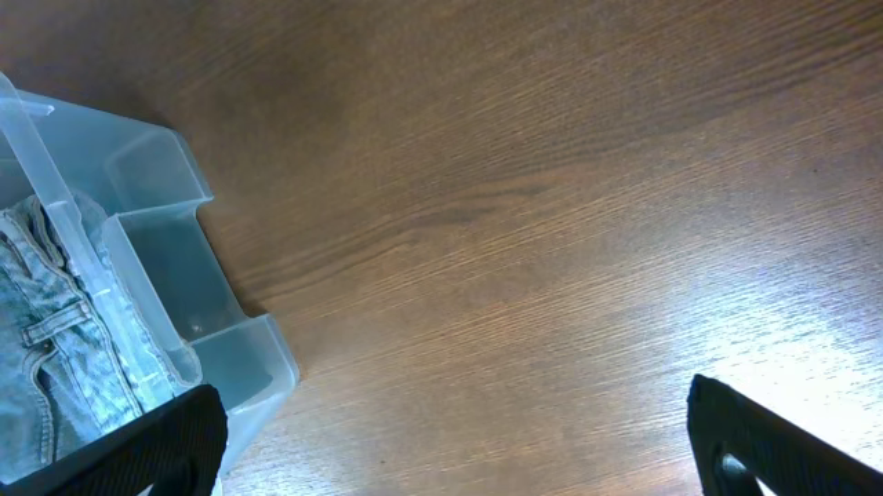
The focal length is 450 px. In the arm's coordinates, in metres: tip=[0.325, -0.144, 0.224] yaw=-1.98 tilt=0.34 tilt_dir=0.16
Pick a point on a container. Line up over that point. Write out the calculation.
Container: at (75, 149)
Where the gripper would land: (500, 249)
Error right in the picture ≈ -0.285 m
Error up in the picture ≈ 0.071 m
Picture right, in the arm's axes = (cos(yaw), sin(yaw)) = (cos(-1.98), sin(-1.98)) = (-0.398, -0.917)
Picture up, in the arm's axes = (-sin(yaw), cos(yaw)) = (0.917, -0.398)
Move = error right * picture right + error up * picture up = -0.285 * (-0.398, -0.917) + 0.071 * (0.917, -0.398) = (0.179, 0.233) m
New position = tip + move = (0.325, -0.144) + (0.179, 0.233) = (0.504, 0.089) m
Length of the move = sqrt(0.179^2 + 0.233^2) = 0.294 m
Lined up before moving (within 0.02 m)? 0.294 >= 0.02, so no
